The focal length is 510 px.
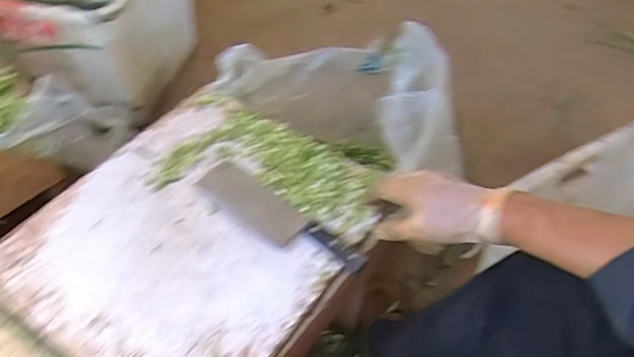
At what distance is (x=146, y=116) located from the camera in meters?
1.220

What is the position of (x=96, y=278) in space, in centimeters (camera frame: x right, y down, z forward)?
(-28.3, 12.8, 65.0)

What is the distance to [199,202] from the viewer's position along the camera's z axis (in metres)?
0.728

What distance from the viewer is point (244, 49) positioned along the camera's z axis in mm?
927

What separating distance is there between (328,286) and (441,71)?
1.569ft

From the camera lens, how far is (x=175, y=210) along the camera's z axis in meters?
0.715

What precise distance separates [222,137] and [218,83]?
0.111m

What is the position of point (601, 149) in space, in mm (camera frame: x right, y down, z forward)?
(461, -48, 822)

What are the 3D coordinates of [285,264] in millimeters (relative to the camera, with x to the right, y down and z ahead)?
(-41, 113, 665)

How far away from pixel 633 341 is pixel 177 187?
582 millimetres

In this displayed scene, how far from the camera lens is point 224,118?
82.7cm

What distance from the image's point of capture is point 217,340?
597mm

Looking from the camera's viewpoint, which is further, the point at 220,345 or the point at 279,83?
the point at 279,83

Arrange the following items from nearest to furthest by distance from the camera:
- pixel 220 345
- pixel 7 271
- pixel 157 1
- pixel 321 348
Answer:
pixel 220 345
pixel 7 271
pixel 321 348
pixel 157 1

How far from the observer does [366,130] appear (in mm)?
1132

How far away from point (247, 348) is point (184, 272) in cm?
13.3

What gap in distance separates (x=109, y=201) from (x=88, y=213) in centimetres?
3.0

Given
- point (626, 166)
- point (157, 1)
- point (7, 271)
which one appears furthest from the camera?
point (157, 1)

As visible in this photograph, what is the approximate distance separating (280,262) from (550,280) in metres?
0.326

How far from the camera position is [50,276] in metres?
0.650

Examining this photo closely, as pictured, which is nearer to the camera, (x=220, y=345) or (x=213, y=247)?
(x=220, y=345)

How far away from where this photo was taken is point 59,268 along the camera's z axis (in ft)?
2.149
